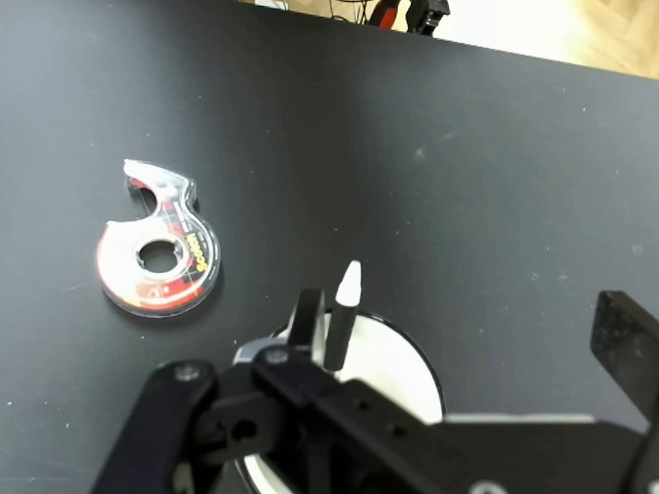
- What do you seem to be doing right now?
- I seem to be holding a marker-like object over a round white container, perhaps to put it in or take it out.
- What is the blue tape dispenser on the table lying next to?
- It's clear and red, not blue.
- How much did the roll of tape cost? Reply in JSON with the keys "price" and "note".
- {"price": null, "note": "The price can't be told from the photo."}
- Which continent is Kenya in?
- Kenya is in Africa.
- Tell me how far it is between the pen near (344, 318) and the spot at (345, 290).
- I'd say 0.013 m.
